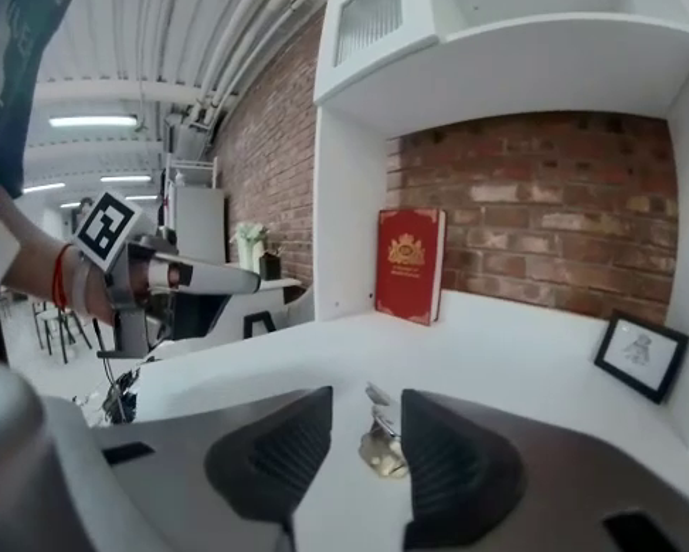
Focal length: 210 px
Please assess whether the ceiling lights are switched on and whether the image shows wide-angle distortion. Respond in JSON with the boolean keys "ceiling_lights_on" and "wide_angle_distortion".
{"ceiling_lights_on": true, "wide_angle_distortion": true}
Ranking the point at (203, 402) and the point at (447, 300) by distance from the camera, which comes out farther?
The point at (447, 300).
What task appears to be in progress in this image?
Grasping a small shiny object
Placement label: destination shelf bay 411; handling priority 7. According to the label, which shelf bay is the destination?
Shelf bay 411
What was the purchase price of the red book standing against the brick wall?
The photo cannot show that.
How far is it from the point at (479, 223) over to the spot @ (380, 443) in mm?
522 mm.
